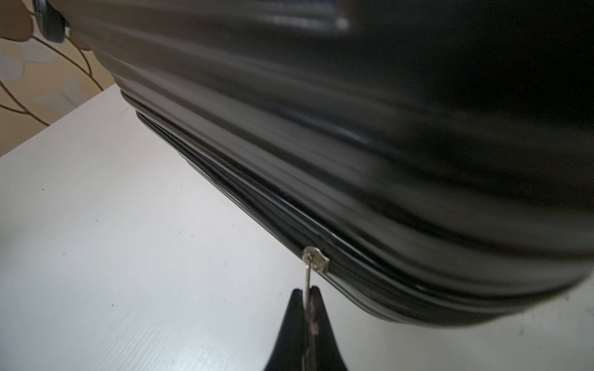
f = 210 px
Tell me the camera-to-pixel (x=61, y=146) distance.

0.391 m.

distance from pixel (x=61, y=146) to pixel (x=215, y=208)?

0.383 m.

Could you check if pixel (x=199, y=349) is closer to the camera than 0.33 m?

Yes.

